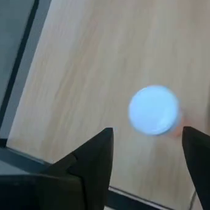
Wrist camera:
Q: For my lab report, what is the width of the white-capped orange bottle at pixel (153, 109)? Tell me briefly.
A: The estimated width of the white-capped orange bottle at pixel (153, 109) is 2.8 cm.
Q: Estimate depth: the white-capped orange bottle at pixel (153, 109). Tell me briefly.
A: The distance from the camera to the white-capped orange bottle at pixel (153, 109) is 10.3 cm.
